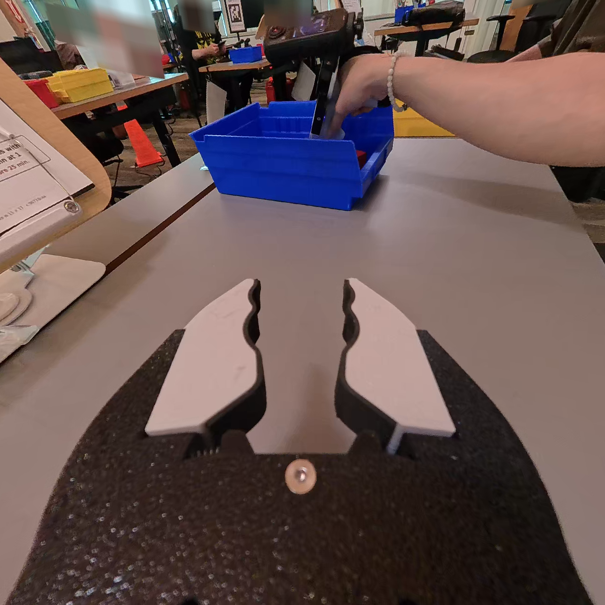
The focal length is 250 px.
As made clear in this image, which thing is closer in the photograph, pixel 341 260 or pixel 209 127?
pixel 341 260

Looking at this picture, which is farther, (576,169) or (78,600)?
(576,169)

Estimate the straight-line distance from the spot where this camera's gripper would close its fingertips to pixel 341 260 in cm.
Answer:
19.2

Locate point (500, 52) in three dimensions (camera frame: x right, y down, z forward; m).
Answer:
(1.823, -2.302, 2.337)

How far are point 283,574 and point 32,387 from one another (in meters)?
0.330

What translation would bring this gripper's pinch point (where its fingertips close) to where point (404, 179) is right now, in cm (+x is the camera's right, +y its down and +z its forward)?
(18.3, -21.0, 31.3)

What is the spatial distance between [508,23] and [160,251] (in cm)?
405.6

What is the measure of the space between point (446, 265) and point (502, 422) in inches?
10.84

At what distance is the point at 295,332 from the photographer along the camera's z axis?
0.838ft

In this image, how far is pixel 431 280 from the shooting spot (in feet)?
0.936

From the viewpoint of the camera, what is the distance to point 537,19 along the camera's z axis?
6.799 ft

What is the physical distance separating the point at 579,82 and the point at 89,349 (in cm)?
59.9

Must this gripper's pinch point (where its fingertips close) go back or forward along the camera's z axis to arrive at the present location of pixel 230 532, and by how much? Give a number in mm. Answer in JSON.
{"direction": "back", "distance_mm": 101}

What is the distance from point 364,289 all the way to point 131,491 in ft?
0.322

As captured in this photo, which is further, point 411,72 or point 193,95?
point 193,95

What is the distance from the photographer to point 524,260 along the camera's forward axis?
29.1cm

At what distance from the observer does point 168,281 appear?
0.330 meters

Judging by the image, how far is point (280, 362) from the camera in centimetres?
23.5

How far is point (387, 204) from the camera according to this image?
15.91 inches

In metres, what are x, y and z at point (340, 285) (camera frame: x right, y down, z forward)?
(0.044, -0.020, 0.294)

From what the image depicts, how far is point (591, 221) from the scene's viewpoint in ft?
4.706

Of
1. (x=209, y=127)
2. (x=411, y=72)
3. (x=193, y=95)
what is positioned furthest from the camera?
(x=193, y=95)

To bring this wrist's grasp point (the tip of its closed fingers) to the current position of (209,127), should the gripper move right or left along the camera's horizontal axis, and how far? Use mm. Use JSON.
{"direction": "left", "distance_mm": 162}

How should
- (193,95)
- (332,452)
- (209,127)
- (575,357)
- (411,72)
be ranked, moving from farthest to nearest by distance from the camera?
(193,95) → (209,127) → (411,72) → (575,357) → (332,452)

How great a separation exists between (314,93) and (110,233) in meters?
4.477

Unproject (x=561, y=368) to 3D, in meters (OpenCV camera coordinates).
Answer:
(0.210, 0.053, 0.206)

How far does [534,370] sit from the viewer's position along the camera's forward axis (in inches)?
8.15
